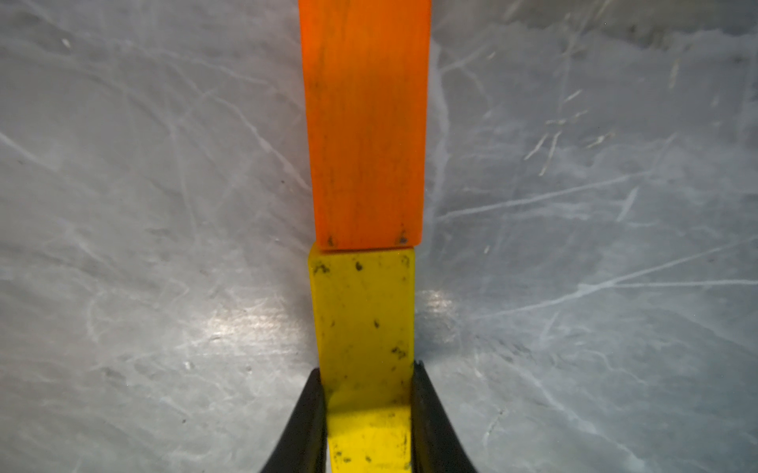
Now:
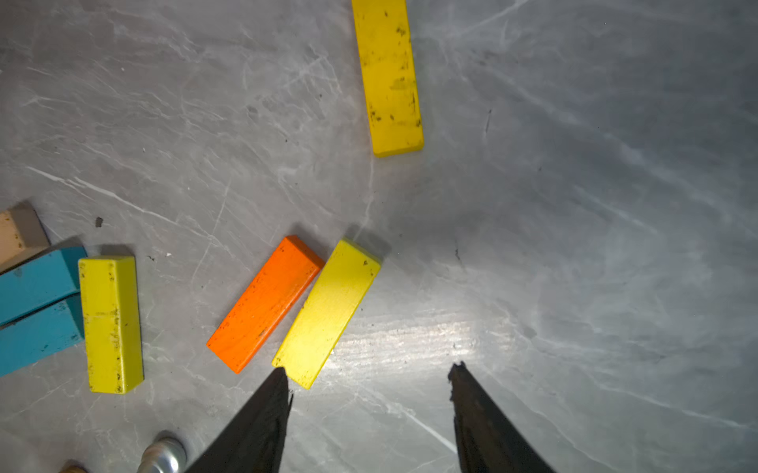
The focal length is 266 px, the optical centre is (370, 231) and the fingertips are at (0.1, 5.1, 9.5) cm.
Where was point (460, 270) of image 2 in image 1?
out of view
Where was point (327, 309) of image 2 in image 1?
out of view
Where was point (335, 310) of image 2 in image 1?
out of view
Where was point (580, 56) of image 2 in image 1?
[628, 366]
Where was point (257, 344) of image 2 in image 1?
out of view
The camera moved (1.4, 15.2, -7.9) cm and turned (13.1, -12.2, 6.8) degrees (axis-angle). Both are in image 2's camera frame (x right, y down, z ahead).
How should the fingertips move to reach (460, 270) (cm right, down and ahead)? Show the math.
Same point in image 1: out of view, so can't triangulate
Depth by eye ≈ 16.8 cm
Right of the camera ≈ 5.7 cm
Down from the camera ≈ 2.3 cm
From the fingertips = (right, down, depth) − fingertips = (5.7, 2.3, 16.8) − (0.1, 5.1, 9.5) = (5.6, -2.8, 7.3) cm
Between the fingers? no
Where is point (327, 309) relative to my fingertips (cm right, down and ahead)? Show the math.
Same point in image 1: out of view, so can't triangulate
Depth by eye ≈ 16.5 cm
Right of the camera ≈ -2.7 cm
Down from the camera ≈ 4.5 cm
From the fingertips = (right, down, depth) − fingertips = (-2.7, 4.5, 16.5) − (0.1, 5.1, 9.5) = (-2.8, -0.6, 7.0) cm
Between the fingers? no
